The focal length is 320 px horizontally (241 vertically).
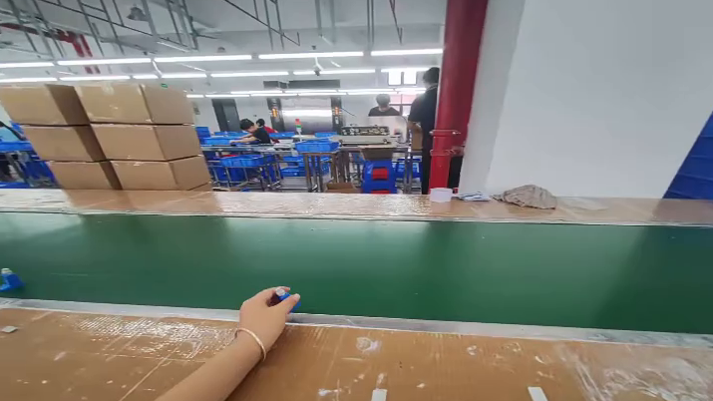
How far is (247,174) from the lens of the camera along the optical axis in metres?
4.892

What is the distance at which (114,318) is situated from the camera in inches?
19.73

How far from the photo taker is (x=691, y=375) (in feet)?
0.998

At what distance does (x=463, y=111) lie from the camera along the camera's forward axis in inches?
77.68

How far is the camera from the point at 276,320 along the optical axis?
0.391 metres

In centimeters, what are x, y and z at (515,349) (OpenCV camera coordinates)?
(21.3, 25.7, 36.2)

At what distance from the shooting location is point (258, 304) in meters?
0.416

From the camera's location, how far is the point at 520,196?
1209 millimetres

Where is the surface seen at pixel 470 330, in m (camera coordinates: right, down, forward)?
(0.171, 0.252, 0.420)

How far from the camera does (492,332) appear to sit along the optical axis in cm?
41.2

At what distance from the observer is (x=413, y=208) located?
1208mm

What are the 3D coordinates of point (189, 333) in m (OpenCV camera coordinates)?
(-0.255, 0.263, 0.446)
